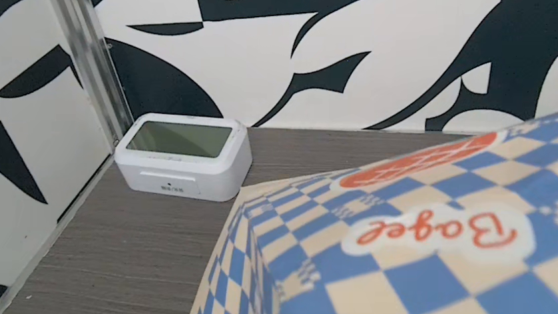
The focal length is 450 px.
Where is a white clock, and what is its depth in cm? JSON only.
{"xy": [185, 156], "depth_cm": 45.5}
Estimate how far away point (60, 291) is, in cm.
40.1
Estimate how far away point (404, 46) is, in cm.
50.3
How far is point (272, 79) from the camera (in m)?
0.558
